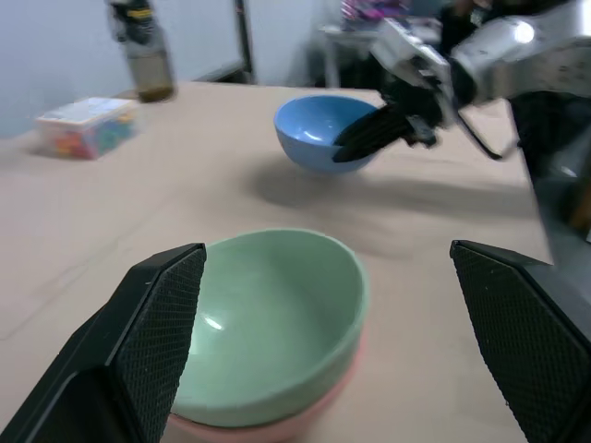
So how far away from us is point (91, 107) in this picture?
Answer:
59.3 cm
Give the depth of point (359, 124) relative to the camera.
Answer:
37.9 cm
Find the distance between point (315, 241) and the camera.
Answer:
25.5 cm
distance from point (477, 290) to point (315, 241)?
Answer:
17.0 cm
